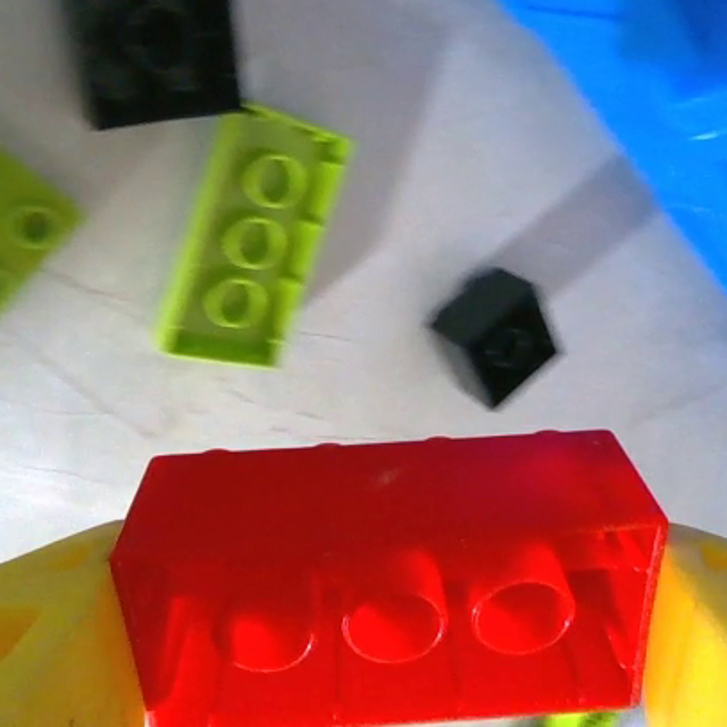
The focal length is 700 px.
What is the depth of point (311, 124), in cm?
18.3
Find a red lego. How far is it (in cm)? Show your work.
Position in the image: (438, 579)
Endpoints: (120, 597), (657, 566)
Apparent span = √((657 − 120)² + (597 − 566)²) = 538 px
True span ≈ 6.0 cm
Distance from the camera = focal length × true span ÷ apparent span = 700 × 6.0 ÷ 538 = 7.8 cm
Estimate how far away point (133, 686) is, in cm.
7.9
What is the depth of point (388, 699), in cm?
8.7
